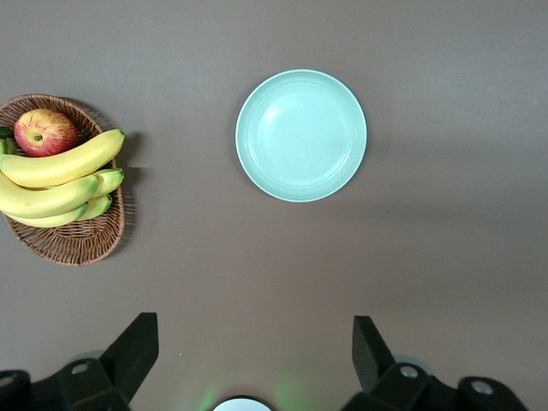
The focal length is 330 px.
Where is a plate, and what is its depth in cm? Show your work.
Pixel: (301, 128)
Opposite edges: (300, 69), (300, 201)
Apparent size = 201 - 69 = 132 px
Physical size ≈ 19.9 cm
Depth = focal length · physical size / apparent size = 330 · 19.9 / 132 = 49.7 cm
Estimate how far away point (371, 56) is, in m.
0.493
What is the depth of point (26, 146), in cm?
47.2
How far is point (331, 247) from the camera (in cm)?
58.1
